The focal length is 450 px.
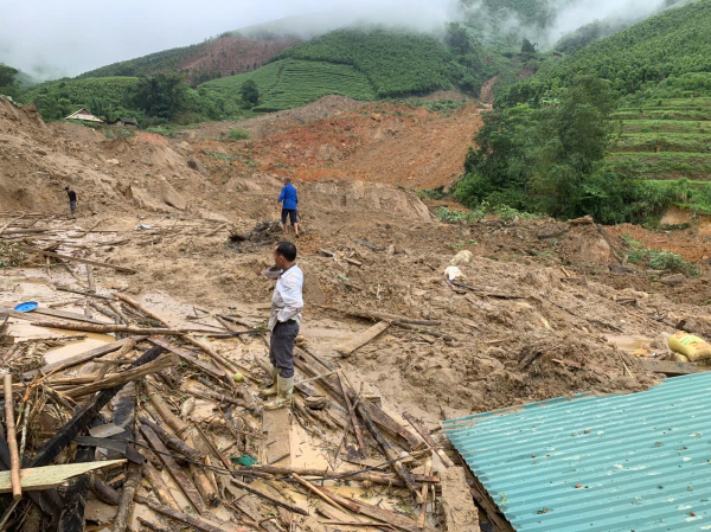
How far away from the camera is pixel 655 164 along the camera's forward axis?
24.5 m

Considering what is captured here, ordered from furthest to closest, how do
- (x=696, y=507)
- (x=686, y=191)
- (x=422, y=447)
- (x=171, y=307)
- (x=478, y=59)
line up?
1. (x=478, y=59)
2. (x=686, y=191)
3. (x=171, y=307)
4. (x=422, y=447)
5. (x=696, y=507)

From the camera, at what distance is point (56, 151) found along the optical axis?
56.7ft

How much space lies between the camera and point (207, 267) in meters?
9.05

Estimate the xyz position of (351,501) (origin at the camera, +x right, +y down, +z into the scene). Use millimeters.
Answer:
(-34, 1923, 3631)

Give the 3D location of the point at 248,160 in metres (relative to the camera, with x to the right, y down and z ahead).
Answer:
(-6.82, -6.70, 28.30)

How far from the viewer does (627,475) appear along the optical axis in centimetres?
361

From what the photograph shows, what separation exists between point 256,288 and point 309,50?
71978mm

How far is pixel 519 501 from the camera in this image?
3.48 meters

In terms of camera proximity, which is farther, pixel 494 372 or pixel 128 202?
pixel 128 202

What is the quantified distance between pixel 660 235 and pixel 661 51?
33.2 m

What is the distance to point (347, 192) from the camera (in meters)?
21.2

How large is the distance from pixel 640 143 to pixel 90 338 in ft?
100

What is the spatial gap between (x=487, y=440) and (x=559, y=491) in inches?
35.6

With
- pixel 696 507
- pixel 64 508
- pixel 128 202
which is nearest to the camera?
pixel 64 508

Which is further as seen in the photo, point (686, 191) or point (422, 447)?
point (686, 191)

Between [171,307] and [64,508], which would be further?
[171,307]

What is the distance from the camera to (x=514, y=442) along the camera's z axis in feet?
14.0

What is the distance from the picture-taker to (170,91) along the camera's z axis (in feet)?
149

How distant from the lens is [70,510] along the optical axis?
265 centimetres

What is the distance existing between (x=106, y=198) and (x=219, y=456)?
14.0 metres

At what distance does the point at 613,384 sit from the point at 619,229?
15.2 m

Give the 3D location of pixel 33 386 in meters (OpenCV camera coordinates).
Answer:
(-2.27, 0.85, 3.14)
